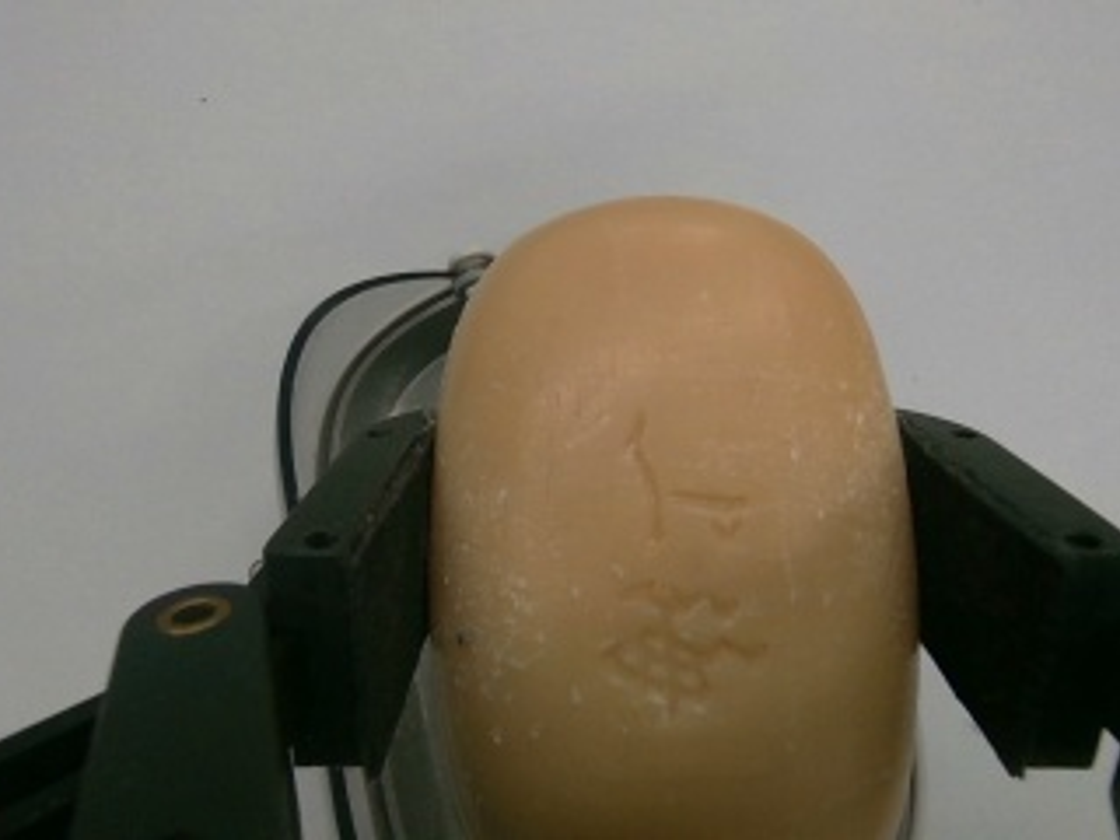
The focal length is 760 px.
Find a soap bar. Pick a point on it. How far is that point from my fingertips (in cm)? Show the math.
Where the fingertips would meet: pixel (646, 470), depth ≈ 11.4 cm
Soap bar: pixel (677, 568), depth ≈ 7.2 cm
Ahead = object depth − fingertip depth = 7.2 − 11.4 = -4.2 cm
Right of the fingertips ≈ -0.1 cm
Down from the fingertips ≈ 0.7 cm
Distance = √(ahead² + right² + down²) = √((-4.2)² + (-0.1)² + 0.7²) = 4.3 cm
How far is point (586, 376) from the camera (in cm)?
7.8
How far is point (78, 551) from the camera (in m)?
0.172
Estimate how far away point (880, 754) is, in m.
0.074
